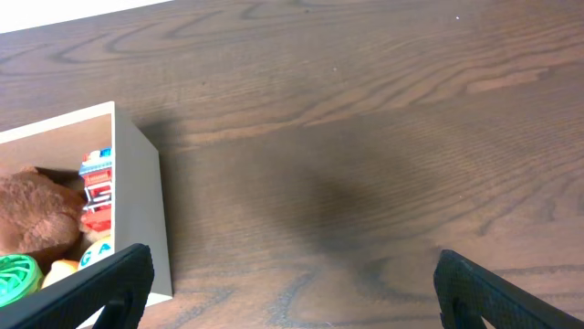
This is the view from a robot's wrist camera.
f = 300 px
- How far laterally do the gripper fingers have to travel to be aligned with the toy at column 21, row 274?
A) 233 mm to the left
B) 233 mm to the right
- A
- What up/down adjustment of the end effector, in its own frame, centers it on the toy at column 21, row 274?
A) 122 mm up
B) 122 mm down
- B
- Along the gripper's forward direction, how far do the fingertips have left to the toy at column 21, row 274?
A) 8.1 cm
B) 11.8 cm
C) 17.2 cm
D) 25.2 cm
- B
